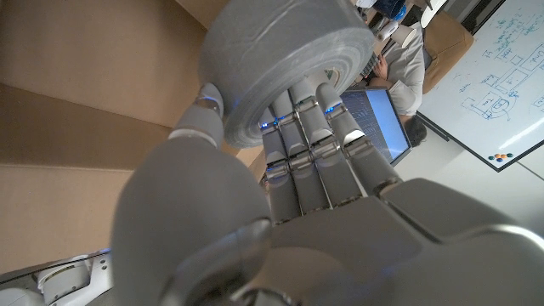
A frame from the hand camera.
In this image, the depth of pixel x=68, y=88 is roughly 11 inches.
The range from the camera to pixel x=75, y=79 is 10 inches.
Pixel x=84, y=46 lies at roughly 10 inches from the camera.
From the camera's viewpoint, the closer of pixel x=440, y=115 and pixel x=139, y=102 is pixel x=139, y=102.
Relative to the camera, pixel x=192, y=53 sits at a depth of 13 inches.
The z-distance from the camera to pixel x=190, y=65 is 14 inches.
